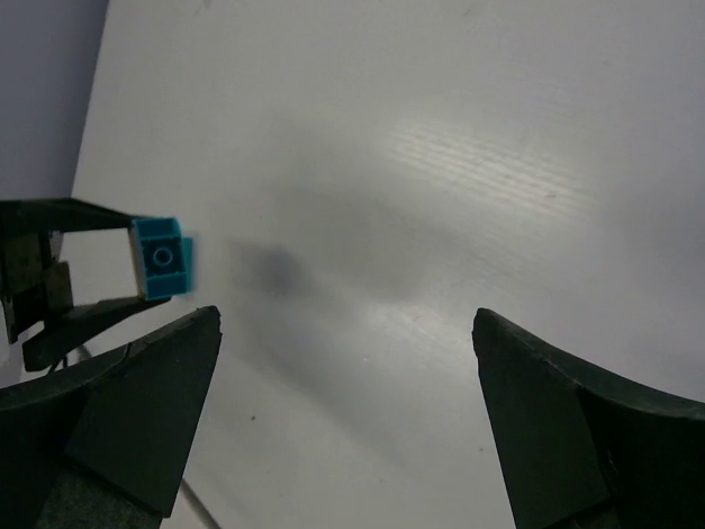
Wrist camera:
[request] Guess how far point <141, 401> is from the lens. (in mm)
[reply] I'd say 98 mm.
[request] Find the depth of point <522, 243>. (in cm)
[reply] Close to 28.9 cm.
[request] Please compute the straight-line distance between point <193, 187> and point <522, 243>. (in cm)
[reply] About 37.5 cm apart.
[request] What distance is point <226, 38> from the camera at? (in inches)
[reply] That's 18.7 in.
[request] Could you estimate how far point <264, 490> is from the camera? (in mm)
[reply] Looks like 439 mm.
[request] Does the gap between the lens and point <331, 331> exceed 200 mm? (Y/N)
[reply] Y
